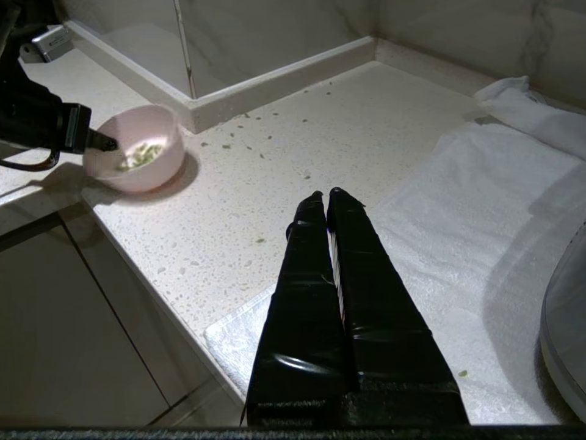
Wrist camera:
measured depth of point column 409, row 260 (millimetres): 399
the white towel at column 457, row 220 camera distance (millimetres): 439
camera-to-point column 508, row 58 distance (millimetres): 614
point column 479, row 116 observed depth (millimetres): 611
